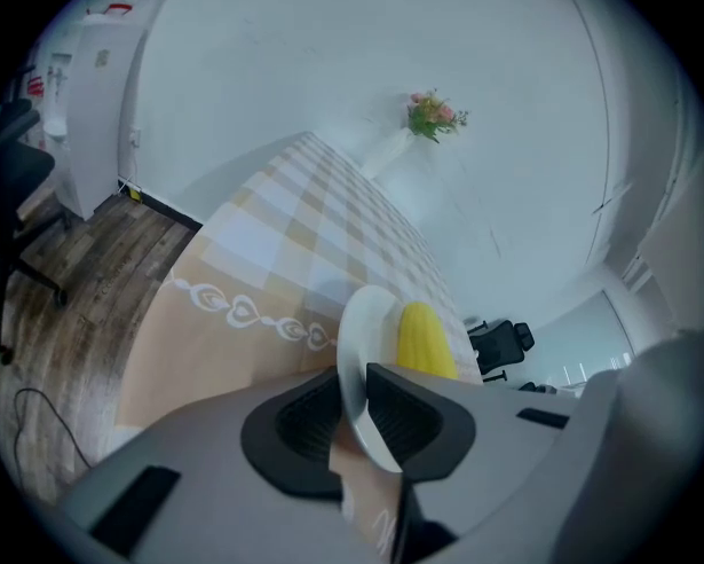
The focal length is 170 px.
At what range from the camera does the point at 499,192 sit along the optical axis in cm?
60.0

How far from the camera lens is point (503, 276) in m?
1.08

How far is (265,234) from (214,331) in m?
0.08

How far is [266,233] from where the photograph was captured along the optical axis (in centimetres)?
12.3

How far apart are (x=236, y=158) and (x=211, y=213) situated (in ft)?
0.96

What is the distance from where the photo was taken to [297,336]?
101 millimetres

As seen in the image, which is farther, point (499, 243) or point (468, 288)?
point (468, 288)

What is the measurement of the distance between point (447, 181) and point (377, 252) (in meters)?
0.62

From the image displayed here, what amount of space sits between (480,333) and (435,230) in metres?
1.46

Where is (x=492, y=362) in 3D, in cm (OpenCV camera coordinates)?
(154.2, 89.0, 148.2)

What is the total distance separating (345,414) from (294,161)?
0.30 metres

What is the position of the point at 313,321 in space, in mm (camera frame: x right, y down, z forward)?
(-27, 27, 115)

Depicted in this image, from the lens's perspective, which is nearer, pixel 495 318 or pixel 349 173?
pixel 349 173

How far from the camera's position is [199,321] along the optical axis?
0.07m

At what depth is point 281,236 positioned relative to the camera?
0.13 meters

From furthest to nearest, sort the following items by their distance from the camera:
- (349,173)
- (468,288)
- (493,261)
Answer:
(468,288), (493,261), (349,173)

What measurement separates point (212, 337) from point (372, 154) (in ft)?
2.13

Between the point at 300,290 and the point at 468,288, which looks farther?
the point at 468,288

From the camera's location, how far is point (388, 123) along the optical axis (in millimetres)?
445

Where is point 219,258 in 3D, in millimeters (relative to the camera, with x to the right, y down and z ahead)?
(-79, -14, 88)

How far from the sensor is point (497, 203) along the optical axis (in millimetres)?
648

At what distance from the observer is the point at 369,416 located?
9.4 centimetres

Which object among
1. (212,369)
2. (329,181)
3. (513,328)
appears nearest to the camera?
(212,369)
